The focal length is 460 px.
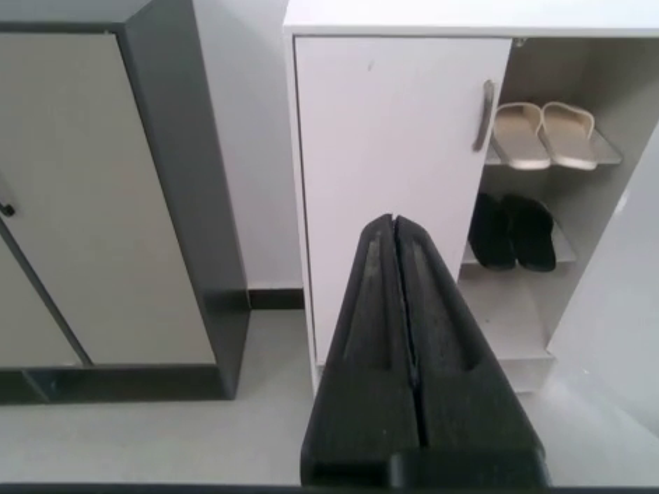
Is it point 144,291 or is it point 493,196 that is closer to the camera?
point 144,291

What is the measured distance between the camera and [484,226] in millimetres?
965

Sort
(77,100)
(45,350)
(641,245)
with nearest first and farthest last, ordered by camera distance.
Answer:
(77,100) < (641,245) < (45,350)

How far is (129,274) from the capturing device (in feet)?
2.712

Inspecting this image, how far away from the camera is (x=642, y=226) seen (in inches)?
28.92

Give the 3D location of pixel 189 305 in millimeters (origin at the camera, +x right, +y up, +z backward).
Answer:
(-263, -111, -876)

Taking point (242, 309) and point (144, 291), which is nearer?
point (144, 291)

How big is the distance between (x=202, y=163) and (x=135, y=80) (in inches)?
10.57

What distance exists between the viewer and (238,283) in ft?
3.866

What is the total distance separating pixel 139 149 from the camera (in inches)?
25.73

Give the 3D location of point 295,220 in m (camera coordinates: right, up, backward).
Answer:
(-0.085, 0.065, -1.144)

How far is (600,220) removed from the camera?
2.669 ft

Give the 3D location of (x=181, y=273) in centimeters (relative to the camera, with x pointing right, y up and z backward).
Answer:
(-26.0, -4.7, -81.9)

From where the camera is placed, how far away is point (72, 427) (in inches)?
43.24

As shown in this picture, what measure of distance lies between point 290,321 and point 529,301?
63.8 cm

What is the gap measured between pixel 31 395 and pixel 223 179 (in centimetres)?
69.9

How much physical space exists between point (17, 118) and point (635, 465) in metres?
1.347

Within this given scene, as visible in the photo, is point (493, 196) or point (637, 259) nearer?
point (637, 259)

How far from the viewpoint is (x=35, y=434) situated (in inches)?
42.83

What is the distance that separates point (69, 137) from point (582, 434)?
1.193 meters

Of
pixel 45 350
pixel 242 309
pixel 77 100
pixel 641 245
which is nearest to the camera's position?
pixel 77 100

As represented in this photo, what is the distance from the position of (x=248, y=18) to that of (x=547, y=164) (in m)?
0.582

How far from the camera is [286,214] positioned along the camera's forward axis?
1139 mm
